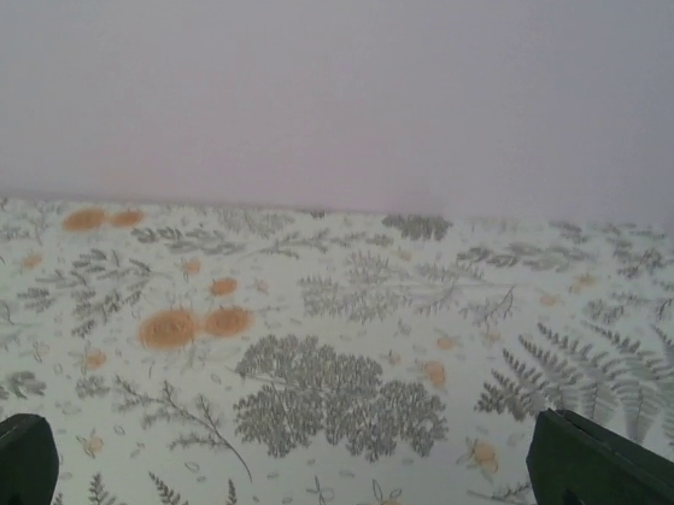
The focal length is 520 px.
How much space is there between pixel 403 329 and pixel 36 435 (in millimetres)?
284

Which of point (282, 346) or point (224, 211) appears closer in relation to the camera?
point (282, 346)

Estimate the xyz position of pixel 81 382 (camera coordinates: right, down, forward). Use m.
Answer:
(-0.160, 0.082, 0.309)

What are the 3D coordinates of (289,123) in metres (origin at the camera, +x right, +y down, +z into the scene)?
(-0.040, -0.107, 0.428)

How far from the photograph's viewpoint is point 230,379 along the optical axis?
1.032 feet

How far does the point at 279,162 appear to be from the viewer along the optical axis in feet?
1.476

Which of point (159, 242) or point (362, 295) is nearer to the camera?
point (362, 295)

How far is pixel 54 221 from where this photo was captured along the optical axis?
455mm

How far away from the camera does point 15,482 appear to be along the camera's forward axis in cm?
7.9

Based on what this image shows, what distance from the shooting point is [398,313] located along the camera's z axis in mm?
364

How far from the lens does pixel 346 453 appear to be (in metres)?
0.276

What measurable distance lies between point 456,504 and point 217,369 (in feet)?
0.511

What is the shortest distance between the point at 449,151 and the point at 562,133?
8.4 cm

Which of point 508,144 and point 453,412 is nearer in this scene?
point 453,412

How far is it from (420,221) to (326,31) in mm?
174

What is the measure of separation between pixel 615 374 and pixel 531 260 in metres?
0.113

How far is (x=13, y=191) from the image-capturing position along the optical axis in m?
0.493

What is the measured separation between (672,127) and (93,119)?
1.519ft

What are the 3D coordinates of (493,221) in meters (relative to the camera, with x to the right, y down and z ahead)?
(0.133, -0.027, 0.459)

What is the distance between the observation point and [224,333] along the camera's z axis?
1.136 feet

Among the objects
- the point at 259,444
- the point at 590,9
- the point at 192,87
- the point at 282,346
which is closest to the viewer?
the point at 259,444

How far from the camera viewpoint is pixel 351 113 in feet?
1.374

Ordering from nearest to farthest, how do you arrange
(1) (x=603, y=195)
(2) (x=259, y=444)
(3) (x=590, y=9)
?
(2) (x=259, y=444)
(3) (x=590, y=9)
(1) (x=603, y=195)
